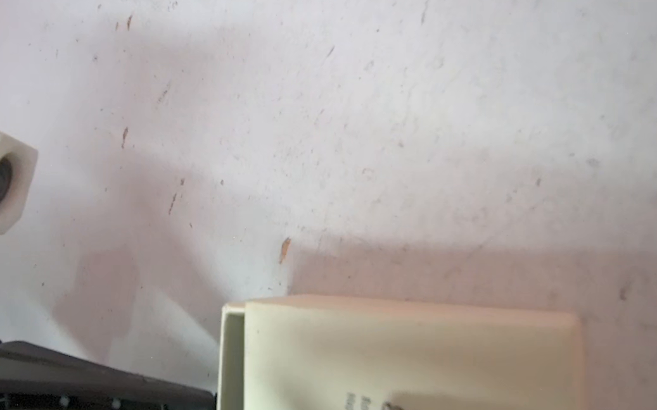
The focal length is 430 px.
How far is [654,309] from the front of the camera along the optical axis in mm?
109

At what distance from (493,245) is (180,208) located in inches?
5.22

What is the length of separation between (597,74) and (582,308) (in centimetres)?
5.6

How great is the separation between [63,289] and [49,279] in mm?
19

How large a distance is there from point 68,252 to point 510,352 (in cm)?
24.2

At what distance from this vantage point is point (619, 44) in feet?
0.386

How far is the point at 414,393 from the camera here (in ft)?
0.323

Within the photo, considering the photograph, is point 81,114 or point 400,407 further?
point 81,114

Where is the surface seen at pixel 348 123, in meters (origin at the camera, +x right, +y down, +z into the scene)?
(0.006, -0.027, 0.152)

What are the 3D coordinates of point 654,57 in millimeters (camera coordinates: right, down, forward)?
(78, -33, 114)

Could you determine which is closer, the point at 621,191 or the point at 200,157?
the point at 621,191

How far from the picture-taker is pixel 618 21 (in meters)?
0.118

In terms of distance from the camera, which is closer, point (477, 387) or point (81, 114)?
point (477, 387)

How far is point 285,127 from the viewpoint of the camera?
16.6cm

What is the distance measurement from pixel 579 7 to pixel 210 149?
138 millimetres

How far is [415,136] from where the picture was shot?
0.461ft

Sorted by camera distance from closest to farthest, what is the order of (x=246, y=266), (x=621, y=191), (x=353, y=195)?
(x=621, y=191)
(x=353, y=195)
(x=246, y=266)

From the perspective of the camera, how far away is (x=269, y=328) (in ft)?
0.392

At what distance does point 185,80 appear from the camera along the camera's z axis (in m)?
0.200

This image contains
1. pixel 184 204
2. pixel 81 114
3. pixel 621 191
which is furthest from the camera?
pixel 81 114

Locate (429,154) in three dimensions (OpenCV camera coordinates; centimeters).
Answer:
(3.0, -1.5, 13.8)

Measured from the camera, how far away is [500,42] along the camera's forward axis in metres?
0.131

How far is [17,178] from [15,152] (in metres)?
0.011
